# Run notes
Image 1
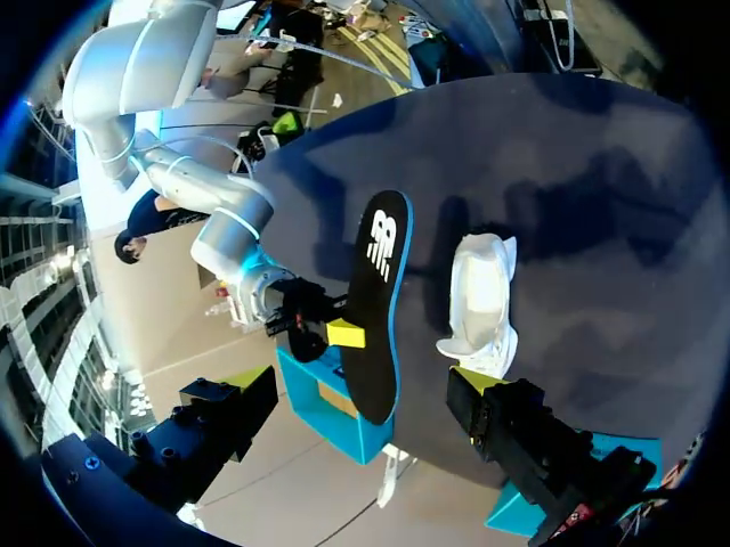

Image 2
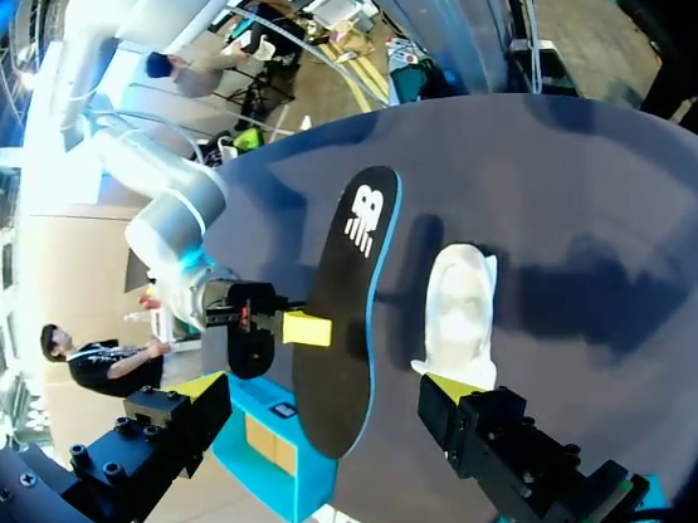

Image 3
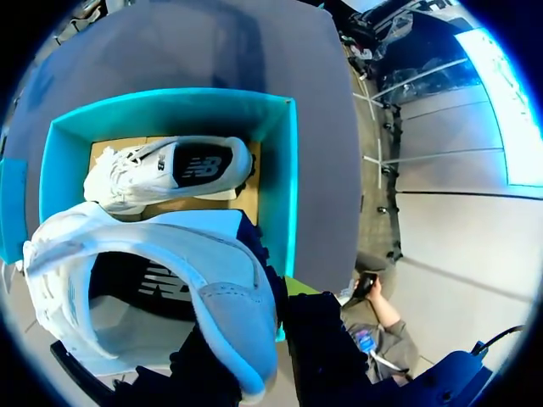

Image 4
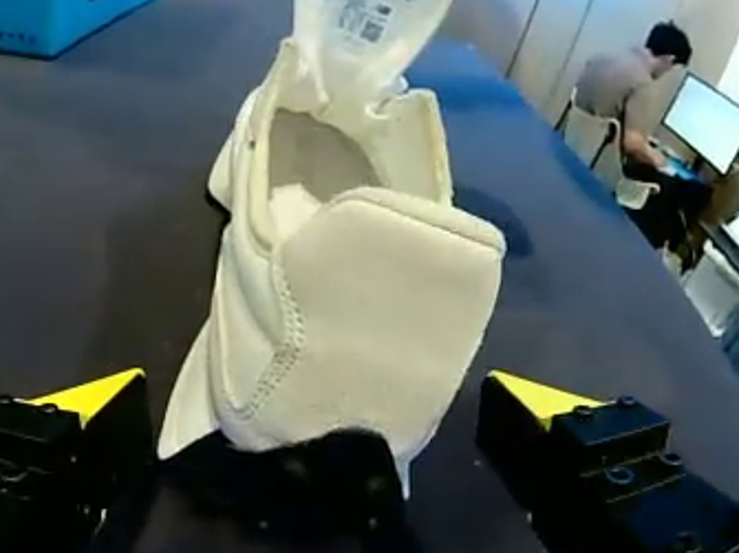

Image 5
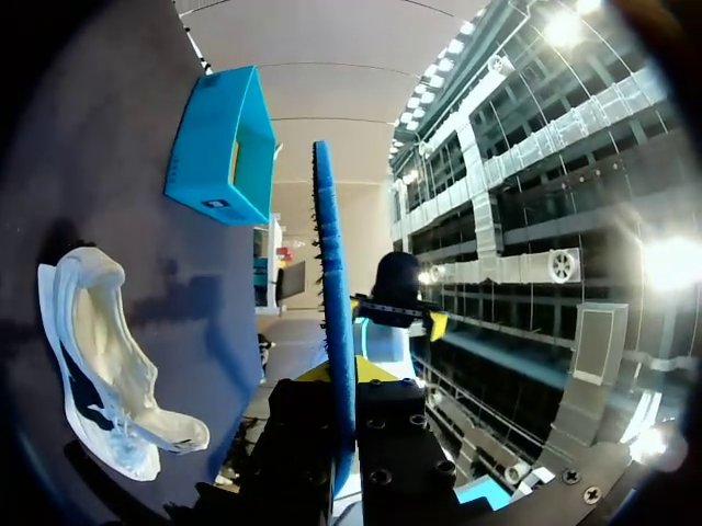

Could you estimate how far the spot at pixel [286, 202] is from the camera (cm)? 255.1 cm
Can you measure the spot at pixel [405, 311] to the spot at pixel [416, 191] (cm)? 759.9 cm
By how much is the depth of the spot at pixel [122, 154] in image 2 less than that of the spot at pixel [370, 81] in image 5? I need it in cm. 124.1 cm
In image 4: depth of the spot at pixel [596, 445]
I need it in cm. 7.0 cm
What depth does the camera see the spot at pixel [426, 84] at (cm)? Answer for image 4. 59.6 cm
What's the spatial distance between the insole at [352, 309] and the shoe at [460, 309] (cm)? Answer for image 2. 20.8 cm
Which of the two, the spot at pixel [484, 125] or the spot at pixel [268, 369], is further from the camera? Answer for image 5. the spot at pixel [484, 125]
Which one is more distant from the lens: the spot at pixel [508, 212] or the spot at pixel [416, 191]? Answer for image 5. the spot at pixel [416, 191]
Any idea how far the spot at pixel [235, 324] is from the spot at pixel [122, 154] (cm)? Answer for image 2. 36.9 cm
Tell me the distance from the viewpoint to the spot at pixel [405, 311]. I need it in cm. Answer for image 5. 31.5 cm
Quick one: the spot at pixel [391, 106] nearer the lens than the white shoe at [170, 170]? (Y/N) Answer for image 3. N
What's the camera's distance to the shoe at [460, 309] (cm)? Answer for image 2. 33.7 cm
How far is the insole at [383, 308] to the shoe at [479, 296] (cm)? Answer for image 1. 24.3 cm
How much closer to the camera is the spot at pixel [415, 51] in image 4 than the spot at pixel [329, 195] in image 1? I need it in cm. 40.3 cm
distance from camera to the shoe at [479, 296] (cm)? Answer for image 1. 37.5 cm
